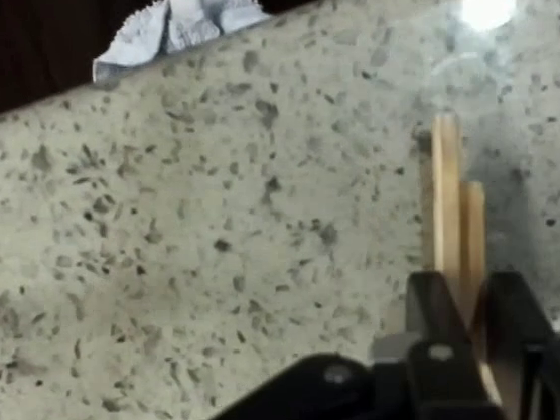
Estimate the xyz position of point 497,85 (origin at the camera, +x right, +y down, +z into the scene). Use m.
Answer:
(0.054, -0.031, 0.181)

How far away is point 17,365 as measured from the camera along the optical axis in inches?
7.21

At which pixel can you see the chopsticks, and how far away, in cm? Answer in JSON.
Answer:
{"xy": [447, 192], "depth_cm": 16.7}

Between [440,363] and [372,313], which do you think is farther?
[372,313]

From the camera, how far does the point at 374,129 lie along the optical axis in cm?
18.2

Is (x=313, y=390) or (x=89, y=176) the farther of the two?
(x=89, y=176)

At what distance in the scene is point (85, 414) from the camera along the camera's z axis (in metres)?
0.18

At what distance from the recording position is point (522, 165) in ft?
0.59

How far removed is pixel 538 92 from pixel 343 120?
4.9 centimetres

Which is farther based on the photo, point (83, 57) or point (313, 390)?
point (83, 57)

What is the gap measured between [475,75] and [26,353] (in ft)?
0.42

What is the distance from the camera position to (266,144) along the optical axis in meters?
0.18

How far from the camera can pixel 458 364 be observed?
0.12 m

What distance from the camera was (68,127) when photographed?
0.618ft

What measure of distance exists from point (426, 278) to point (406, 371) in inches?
1.69

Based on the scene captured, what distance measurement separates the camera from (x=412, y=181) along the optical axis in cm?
18.0

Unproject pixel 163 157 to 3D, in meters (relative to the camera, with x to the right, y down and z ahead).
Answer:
(-0.028, -0.013, 0.186)

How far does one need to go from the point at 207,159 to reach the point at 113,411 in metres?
0.07
